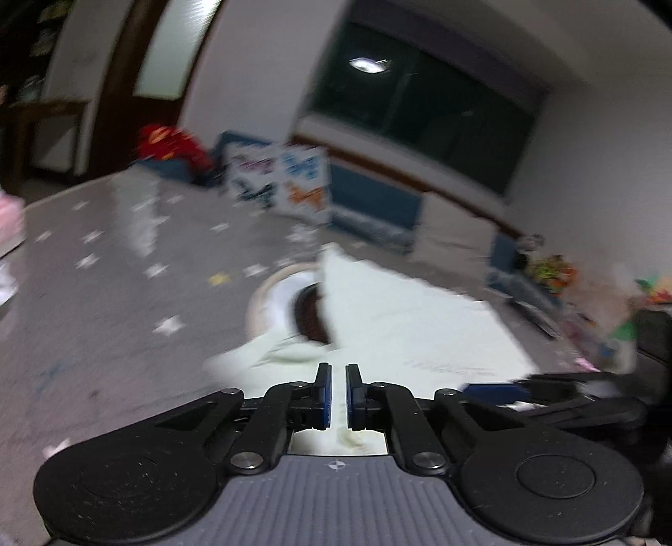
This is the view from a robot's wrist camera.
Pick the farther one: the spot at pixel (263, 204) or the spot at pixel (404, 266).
spot at pixel (263, 204)
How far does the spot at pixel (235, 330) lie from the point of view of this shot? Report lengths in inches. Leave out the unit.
11.7
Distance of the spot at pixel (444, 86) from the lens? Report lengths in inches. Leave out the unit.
89.2
